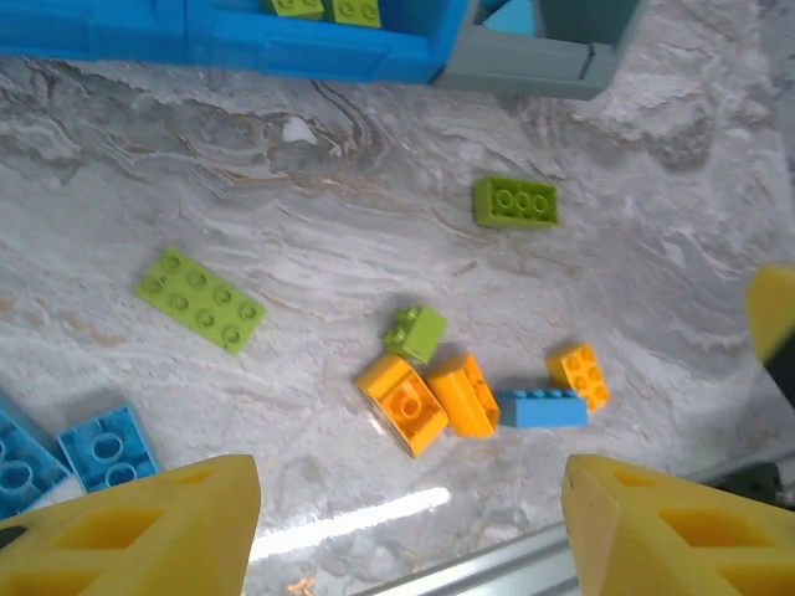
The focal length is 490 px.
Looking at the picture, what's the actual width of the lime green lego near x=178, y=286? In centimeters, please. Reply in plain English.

The physical width of the lime green lego near x=178, y=286 comes out to 3.1 cm.

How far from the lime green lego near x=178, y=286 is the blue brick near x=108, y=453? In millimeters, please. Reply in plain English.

The actual distance between the blue brick near x=108, y=453 and the lime green lego near x=178, y=286 is close to 90 mm.

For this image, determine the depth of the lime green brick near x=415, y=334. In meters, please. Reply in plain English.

The depth of the lime green brick near x=415, y=334 is 0.297 m.

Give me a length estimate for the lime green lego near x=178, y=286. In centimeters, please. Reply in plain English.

In real life, the lime green lego near x=178, y=286 is about 6.2 cm long.

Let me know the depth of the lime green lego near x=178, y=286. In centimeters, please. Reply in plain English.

Relative to the camera, the lime green lego near x=178, y=286 sits at a depth of 26.4 cm.

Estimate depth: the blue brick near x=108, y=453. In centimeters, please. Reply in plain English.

From the lens, the blue brick near x=108, y=453 is about 23.3 cm away.

